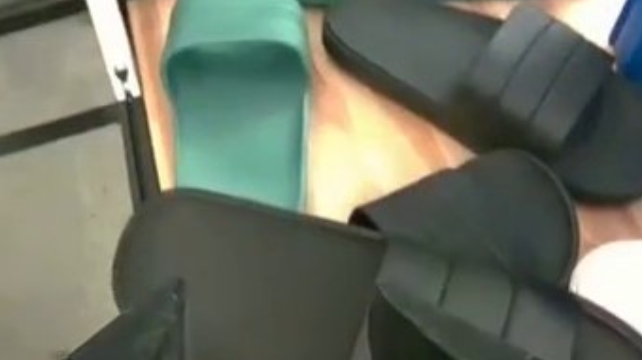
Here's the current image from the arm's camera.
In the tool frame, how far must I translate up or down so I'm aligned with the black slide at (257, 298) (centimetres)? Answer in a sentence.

The TCP, moving up or down in gripper coordinates to center on the black slide at (257, 298), needs to go 8.9 cm down.

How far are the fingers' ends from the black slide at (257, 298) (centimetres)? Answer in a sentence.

Measured at the fingertips, my distance to the black slide at (257, 298) is 18.1 cm.

